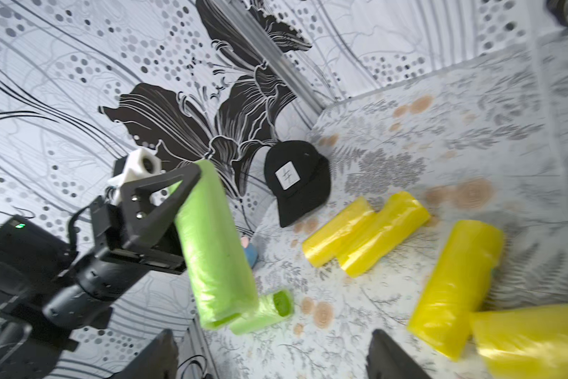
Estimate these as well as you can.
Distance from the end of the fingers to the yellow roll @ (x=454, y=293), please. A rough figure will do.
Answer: 9 inches
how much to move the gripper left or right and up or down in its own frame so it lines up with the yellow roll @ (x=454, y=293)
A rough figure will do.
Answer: Right 7 inches / down 4 inches
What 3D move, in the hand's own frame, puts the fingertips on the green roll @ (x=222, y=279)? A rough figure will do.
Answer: Left 2 inches / down 2 inches / forward 3 inches
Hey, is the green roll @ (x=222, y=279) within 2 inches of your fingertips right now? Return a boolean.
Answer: False
